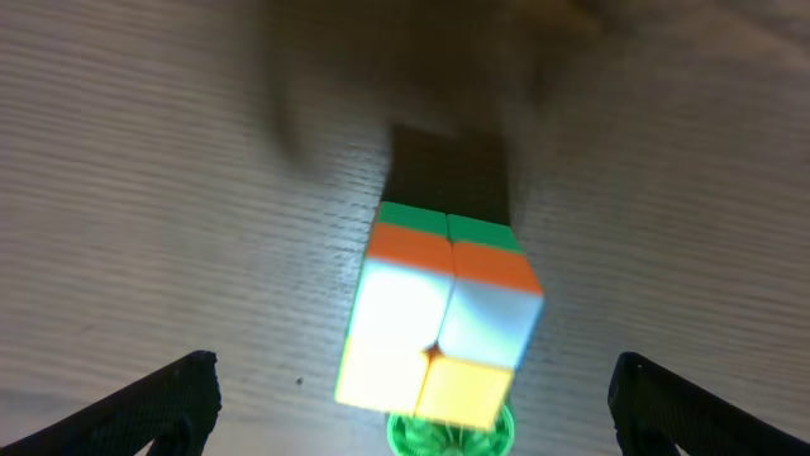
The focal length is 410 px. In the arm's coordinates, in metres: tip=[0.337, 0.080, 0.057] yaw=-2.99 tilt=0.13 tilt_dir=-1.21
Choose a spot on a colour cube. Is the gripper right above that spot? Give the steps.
Colour cube: pixel (448, 298)
Where the gripper would land: (406, 331)
Gap right in the picture: about 0.011 m
Gap up in the picture: about 0.011 m
Picture right, in the arm's axes = (cos(yaw), sin(yaw)) = (cos(-2.99), sin(-2.99)) = (-0.989, -0.151)
Picture up, in the arm's axes = (-sin(yaw), cos(yaw)) = (0.151, -0.989)
Move = gap right * picture right + gap up * picture up = 0.011 * (-0.989, -0.151) + 0.011 * (0.151, -0.989) = (-0.009, -0.013) m
Goal = tip + move = (0.337, 0.080) + (-0.009, -0.013) = (0.328, 0.067) m
Length of the move = sqrt((-0.009)^2 + (-0.013)^2) = 0.016 m
Lined up (within 0.02 m)? 0.016 < 0.02, so yes
